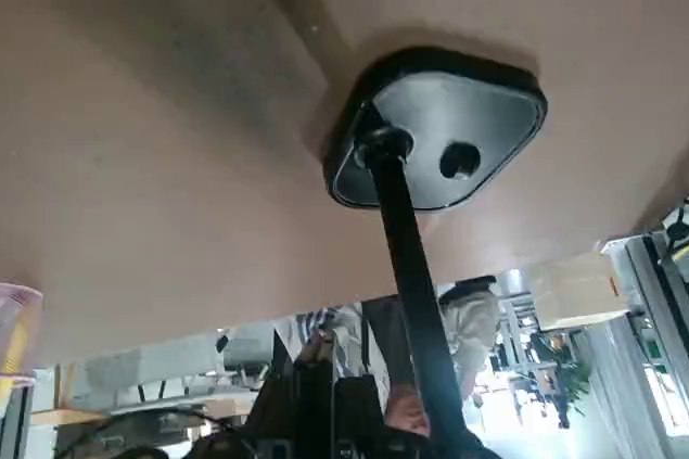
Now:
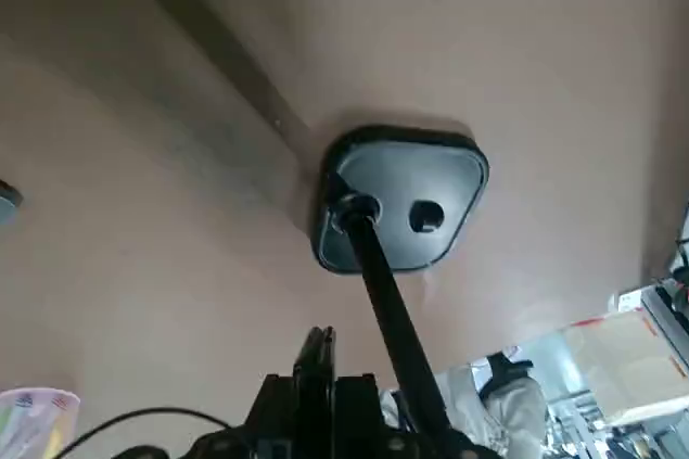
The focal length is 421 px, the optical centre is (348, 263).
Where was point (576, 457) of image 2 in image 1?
[501, 346]
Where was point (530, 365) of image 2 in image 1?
[492, 280]
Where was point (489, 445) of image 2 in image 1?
hidden
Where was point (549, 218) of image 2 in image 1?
[577, 167]
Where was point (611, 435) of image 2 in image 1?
[535, 331]
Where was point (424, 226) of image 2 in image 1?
[457, 173]
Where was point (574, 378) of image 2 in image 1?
[517, 282]
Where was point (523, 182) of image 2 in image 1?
[568, 130]
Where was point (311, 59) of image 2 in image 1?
out of view
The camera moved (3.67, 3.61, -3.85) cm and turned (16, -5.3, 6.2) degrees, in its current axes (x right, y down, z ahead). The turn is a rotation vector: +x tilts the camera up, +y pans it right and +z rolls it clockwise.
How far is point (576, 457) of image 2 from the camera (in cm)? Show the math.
In image 1: (501, 346)
Lens distortion: small
Without the rotation = (501, 346) rotated by (-16, 5.3, -6.2) degrees = (581, 463)
Shift in y = 463 − 457 = 6 px, too small to triangulate
Estimated depth ≈ 460.3 cm
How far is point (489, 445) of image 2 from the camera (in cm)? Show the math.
In image 1: hidden, so can't triangulate
Estimated depth ≈ 97.5 cm
